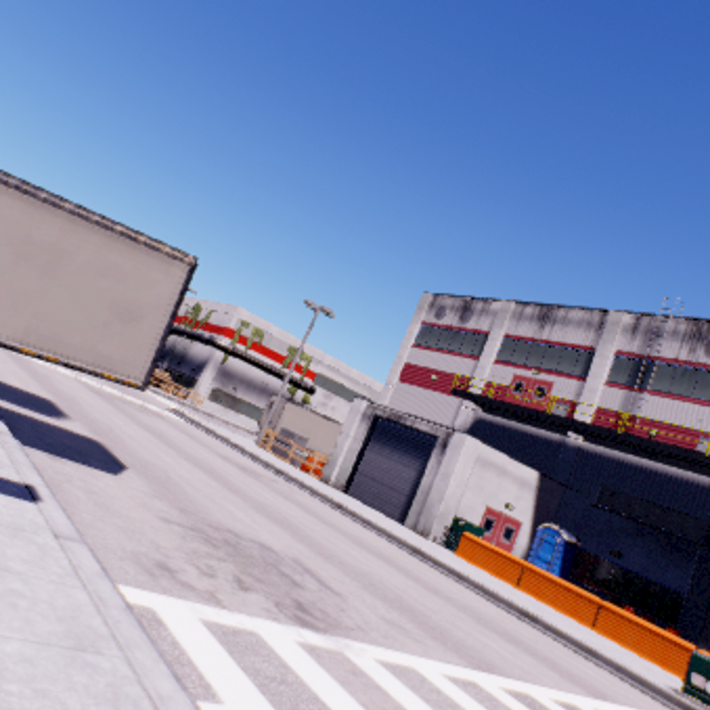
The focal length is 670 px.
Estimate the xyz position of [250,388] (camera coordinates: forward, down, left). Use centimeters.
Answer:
(7273, 324, 1117)

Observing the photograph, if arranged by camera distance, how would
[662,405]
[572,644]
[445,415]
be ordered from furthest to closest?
[445,415]
[662,405]
[572,644]

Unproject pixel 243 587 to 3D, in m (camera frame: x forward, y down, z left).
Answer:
(10.17, 3.29, 1.60)

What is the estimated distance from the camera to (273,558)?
1315 centimetres

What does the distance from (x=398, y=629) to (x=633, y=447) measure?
24910mm

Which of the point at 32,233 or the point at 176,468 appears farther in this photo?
the point at 176,468

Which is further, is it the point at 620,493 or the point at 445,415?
the point at 445,415

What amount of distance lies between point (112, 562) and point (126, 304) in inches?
229

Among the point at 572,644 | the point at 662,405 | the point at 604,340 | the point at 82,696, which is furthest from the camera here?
the point at 604,340

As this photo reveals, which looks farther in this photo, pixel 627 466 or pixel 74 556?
pixel 627 466

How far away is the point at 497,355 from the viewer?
42.8 m

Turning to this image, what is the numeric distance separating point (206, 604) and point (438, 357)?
38.9 m

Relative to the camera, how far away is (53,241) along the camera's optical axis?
12.0 m

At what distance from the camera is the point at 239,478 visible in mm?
23819

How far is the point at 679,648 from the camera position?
21507mm

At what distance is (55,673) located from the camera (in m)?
4.76

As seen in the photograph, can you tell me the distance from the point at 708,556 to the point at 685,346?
32.7 feet

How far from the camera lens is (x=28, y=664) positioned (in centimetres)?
470

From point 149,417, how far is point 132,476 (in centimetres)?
1773

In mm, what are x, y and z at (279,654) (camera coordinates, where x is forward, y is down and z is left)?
(8052, 3331, 849)

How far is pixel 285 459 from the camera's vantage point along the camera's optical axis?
40.5 m

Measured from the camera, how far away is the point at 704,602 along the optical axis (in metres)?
28.9

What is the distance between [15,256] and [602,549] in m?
29.8
